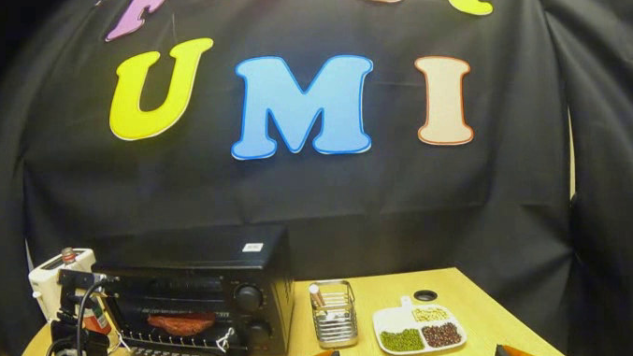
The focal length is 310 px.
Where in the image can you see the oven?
(194, 298)

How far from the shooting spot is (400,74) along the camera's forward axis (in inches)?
29.03

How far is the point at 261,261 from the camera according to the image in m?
0.423

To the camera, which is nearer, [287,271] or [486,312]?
[486,312]

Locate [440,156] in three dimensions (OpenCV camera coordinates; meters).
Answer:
(0.318, -0.071, 0.733)

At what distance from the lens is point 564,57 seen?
2.123 ft

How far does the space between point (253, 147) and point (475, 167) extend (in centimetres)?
58.6

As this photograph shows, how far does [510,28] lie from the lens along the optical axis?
0.723 m

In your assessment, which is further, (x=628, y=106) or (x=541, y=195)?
(x=541, y=195)

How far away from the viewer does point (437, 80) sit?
2.408 feet

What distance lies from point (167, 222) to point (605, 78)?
130.0cm

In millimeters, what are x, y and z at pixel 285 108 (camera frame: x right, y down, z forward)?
(-86, -198, 747)

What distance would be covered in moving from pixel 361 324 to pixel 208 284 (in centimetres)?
29.5

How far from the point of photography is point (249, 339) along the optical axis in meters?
0.396

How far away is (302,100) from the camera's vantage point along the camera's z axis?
74.5 centimetres

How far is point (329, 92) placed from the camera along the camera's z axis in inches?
29.24

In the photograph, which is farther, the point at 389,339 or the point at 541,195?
the point at 541,195

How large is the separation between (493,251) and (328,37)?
823mm
